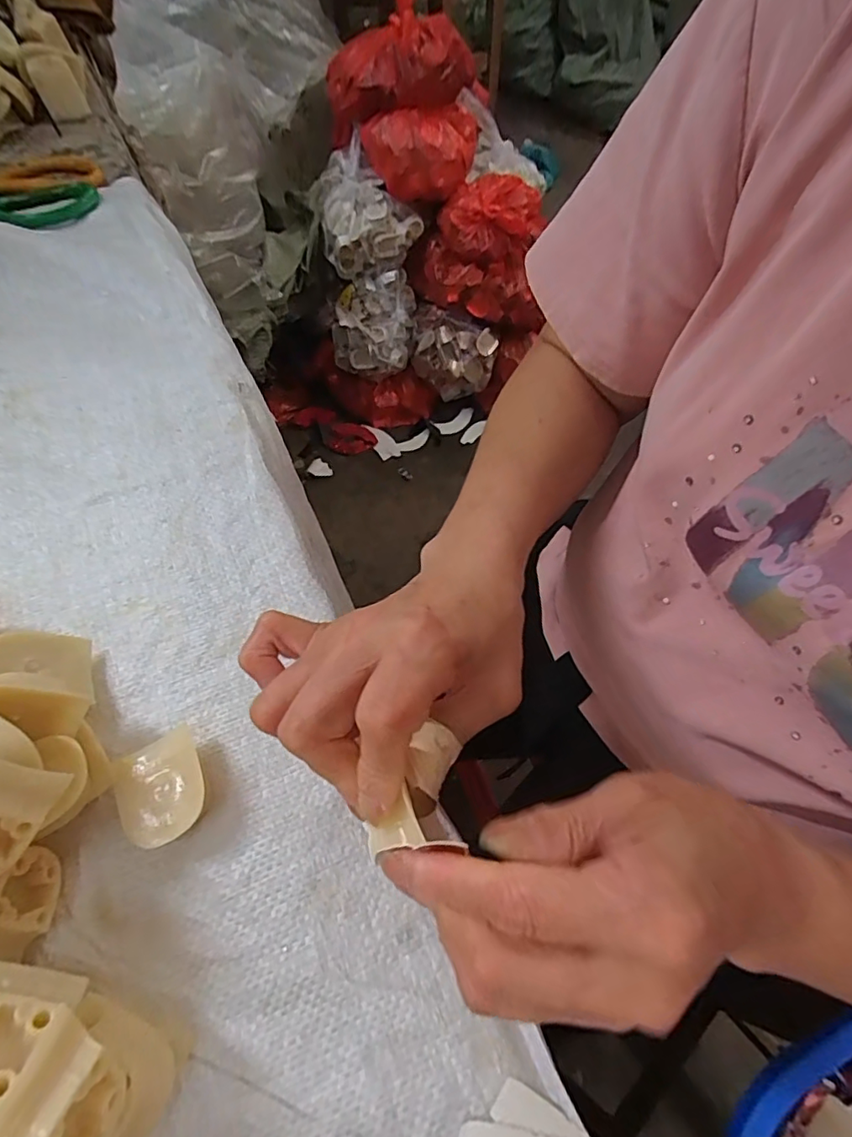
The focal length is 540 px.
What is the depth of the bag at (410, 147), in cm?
104.9
